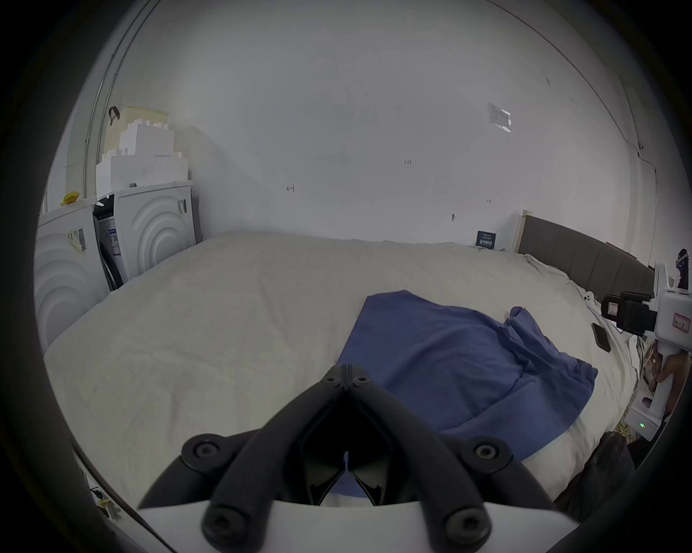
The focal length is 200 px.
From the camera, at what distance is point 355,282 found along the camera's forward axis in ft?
1.864

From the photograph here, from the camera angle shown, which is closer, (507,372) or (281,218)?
(507,372)

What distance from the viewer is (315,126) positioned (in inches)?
35.24

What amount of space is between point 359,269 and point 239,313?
389mm

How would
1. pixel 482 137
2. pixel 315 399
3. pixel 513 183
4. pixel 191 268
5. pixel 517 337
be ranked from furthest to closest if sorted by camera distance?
1. pixel 513 183
2. pixel 482 137
3. pixel 191 268
4. pixel 517 337
5. pixel 315 399

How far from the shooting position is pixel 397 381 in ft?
0.892

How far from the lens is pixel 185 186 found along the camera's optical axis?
81.8cm

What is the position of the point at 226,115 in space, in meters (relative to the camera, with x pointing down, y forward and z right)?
(-0.950, 0.812, -0.704)

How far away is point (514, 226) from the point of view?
1.149m

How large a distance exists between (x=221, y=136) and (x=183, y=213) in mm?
503

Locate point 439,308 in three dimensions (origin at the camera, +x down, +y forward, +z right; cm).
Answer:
(7.5, 45.4, 22.2)

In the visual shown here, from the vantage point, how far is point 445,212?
1.112m

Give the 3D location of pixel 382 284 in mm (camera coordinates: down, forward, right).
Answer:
(21, 565, 99)

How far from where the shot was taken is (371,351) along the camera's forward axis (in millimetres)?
328

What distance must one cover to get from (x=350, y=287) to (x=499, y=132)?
146.1cm

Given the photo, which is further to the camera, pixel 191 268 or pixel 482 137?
pixel 482 137

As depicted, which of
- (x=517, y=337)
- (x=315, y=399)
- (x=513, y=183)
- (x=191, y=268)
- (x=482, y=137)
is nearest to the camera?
(x=315, y=399)

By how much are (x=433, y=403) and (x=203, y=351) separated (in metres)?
0.375

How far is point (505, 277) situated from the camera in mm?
690

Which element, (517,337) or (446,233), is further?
(446,233)

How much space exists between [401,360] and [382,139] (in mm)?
1089

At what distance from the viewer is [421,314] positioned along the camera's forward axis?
42.5 cm

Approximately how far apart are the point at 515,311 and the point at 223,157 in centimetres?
149.6
